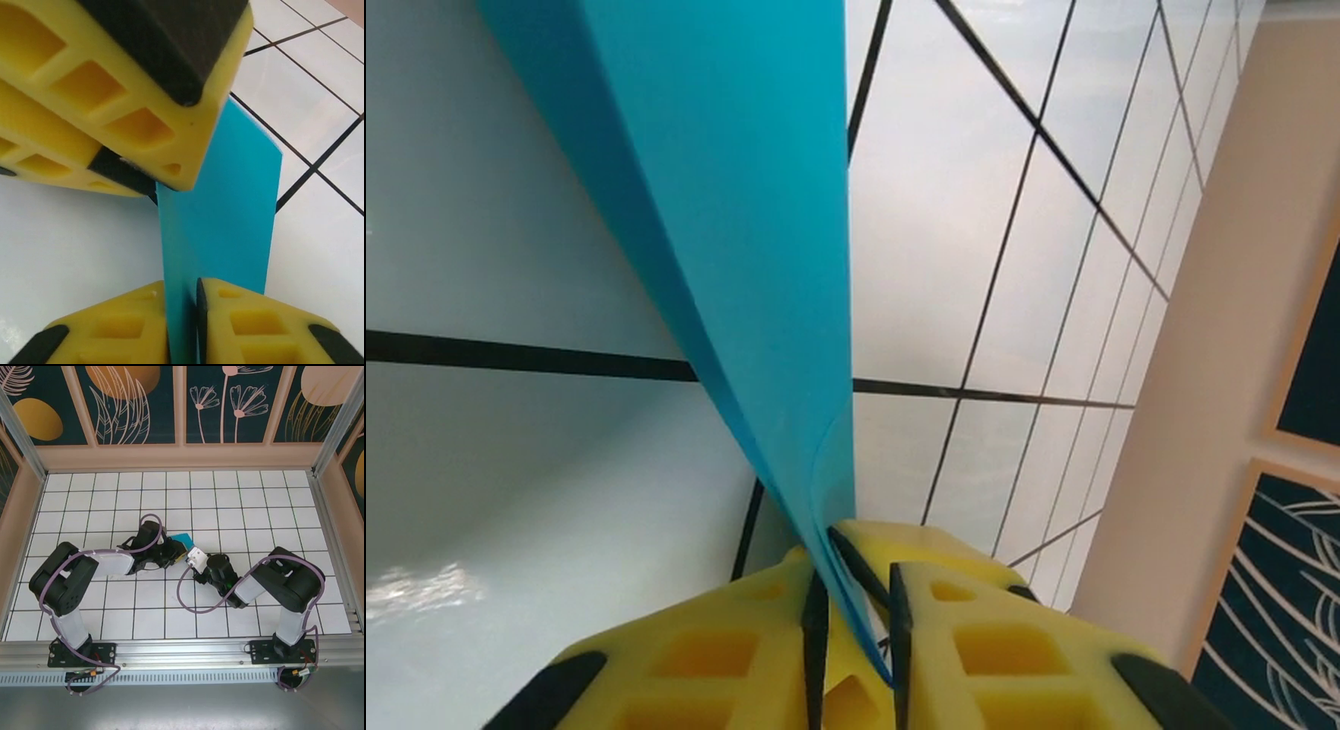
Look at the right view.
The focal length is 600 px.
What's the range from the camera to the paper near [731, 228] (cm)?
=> 10.7
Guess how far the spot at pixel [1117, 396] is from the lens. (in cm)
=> 46.6
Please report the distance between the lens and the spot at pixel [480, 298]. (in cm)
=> 8.4
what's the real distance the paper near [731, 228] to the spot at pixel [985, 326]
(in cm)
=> 13.9
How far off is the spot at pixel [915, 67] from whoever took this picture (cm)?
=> 14.8
